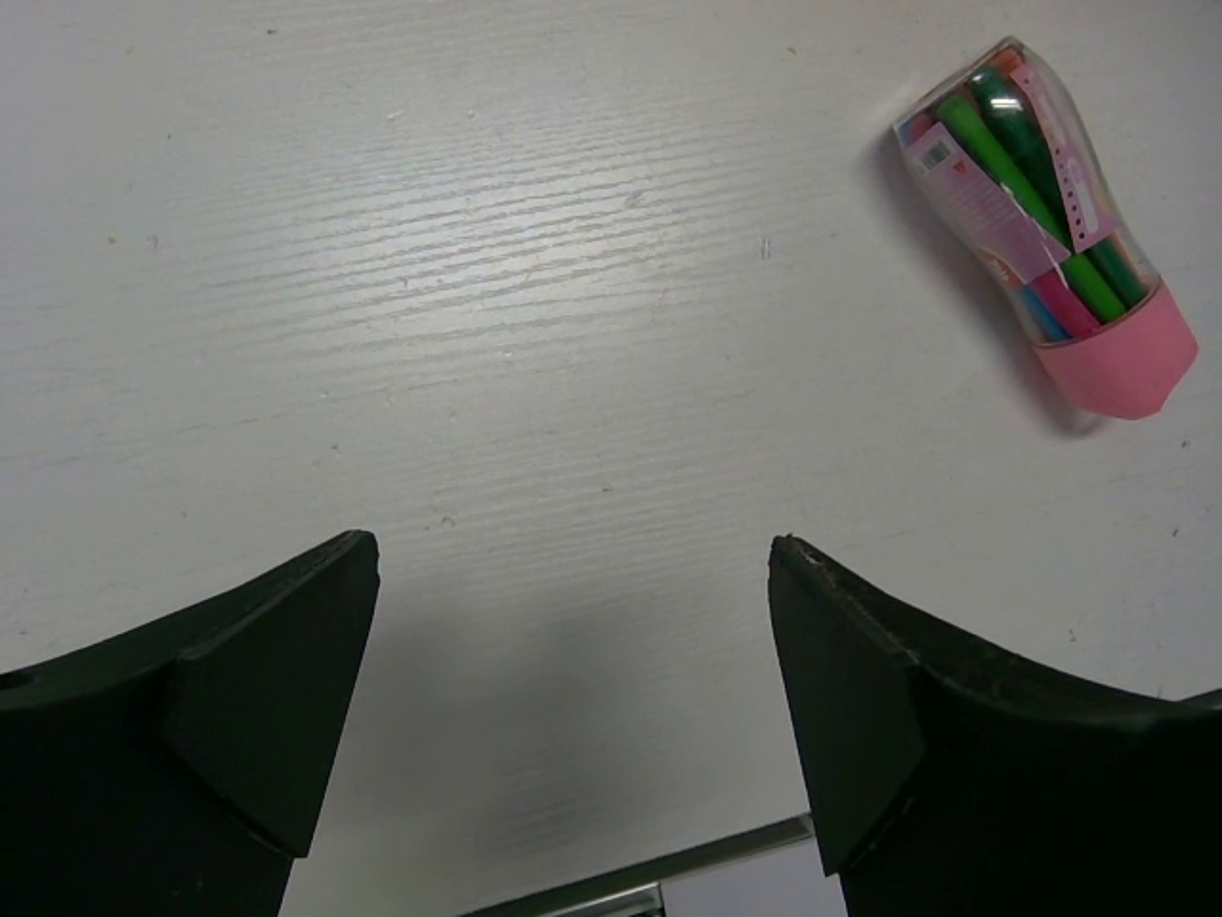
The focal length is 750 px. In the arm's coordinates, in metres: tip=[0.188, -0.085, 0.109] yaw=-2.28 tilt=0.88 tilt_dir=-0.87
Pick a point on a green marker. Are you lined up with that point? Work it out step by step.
Green marker: at (957, 113)
Going straight down, the gripper lands at: (523, 509)
Offset right in the picture: about 0.129 m
Offset up in the picture: about 0.123 m
Picture right, in the arm's axes = (cos(yaw), sin(yaw)) = (cos(-2.28), sin(-2.28)) = (-0.651, -0.759)
Picture up, in the arm's axes = (-sin(yaw), cos(yaw)) = (0.759, -0.651)
Move = offset right * picture right + offset up * picture up = 0.129 * (-0.651, -0.759) + 0.123 * (0.759, -0.651) = (0.009, -0.178) m
Goal = tip + move = (0.188, -0.085) + (0.009, -0.178) = (0.197, -0.263) m
Distance to move = sqrt(0.009^2 + (-0.178)^2) = 0.178 m
Lined up (within 0.02 m)? 0.178 >= 0.02, so no
